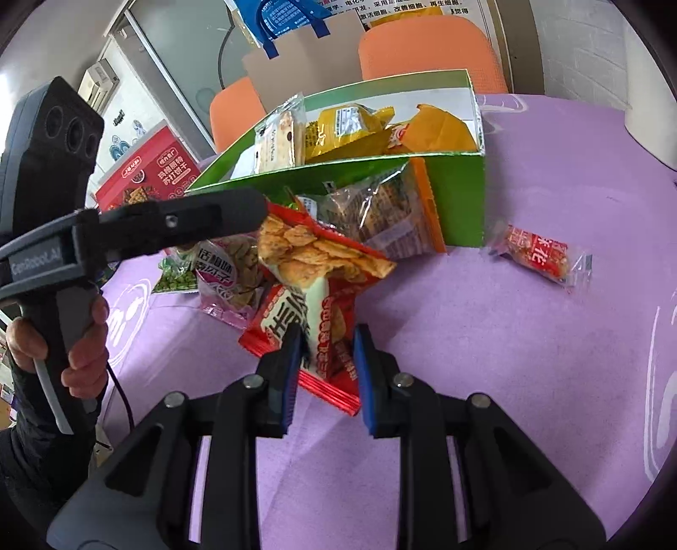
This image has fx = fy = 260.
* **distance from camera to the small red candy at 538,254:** 10.8cm.
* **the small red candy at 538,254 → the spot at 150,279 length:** 42.1cm.
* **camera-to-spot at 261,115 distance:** 82.3cm.
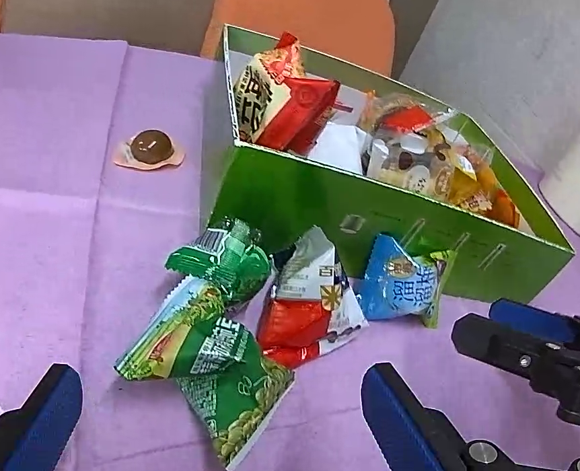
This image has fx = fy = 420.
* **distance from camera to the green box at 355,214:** 21.4cm.
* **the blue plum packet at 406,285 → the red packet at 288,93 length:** 11.9cm.
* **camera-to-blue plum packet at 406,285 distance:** 22.3cm.
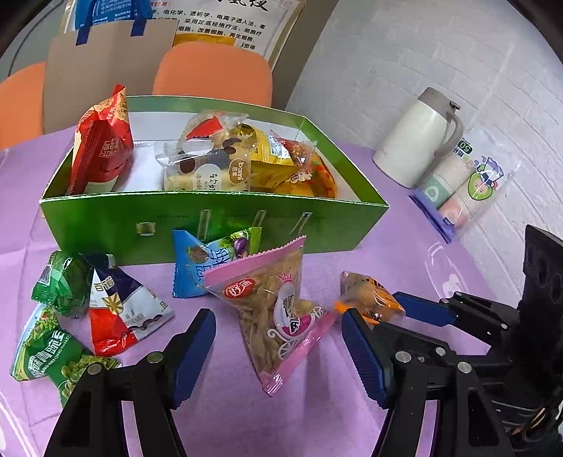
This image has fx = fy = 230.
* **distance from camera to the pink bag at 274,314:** 12.2cm.
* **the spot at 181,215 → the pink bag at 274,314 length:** 8.0cm.
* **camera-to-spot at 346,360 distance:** 15.1cm.
